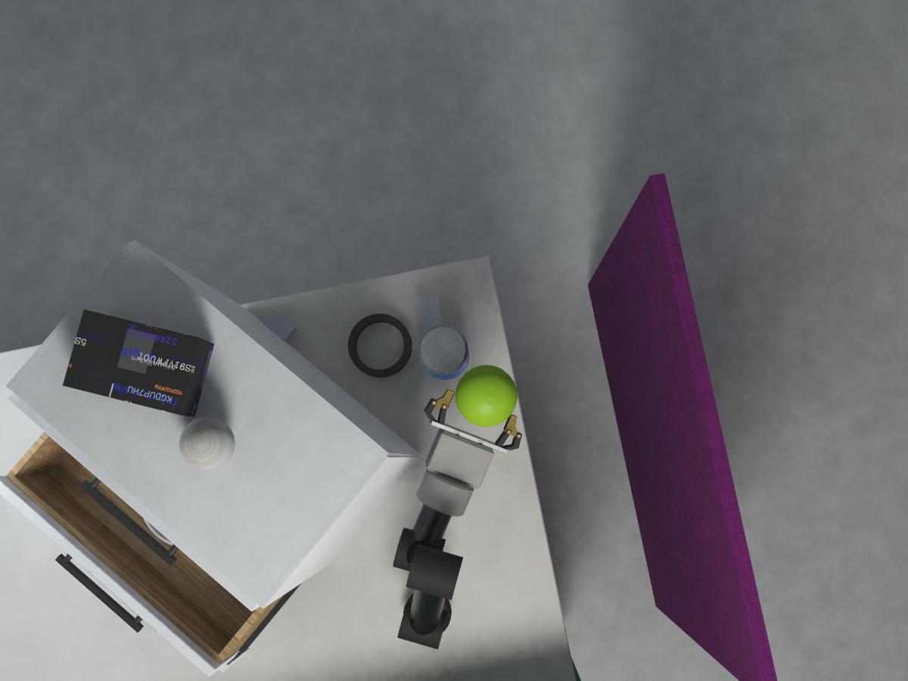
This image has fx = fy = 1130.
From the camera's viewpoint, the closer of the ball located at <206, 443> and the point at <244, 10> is the ball located at <206, 443>.
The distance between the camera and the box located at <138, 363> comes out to 1.15 metres.
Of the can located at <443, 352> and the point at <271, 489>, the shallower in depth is the point at <271, 489>.
